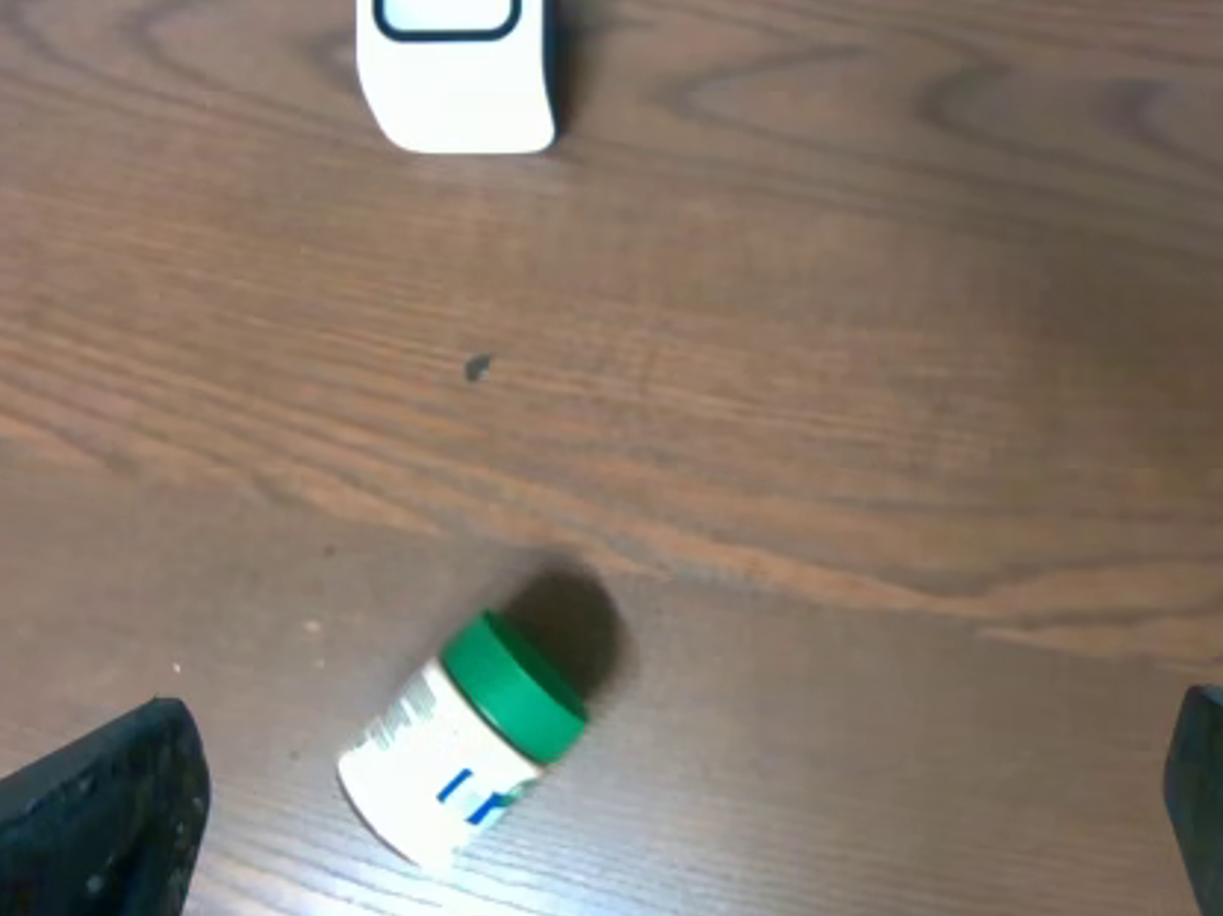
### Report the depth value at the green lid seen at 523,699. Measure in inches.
14.8 in.

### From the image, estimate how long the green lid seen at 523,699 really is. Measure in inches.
2.5 in.

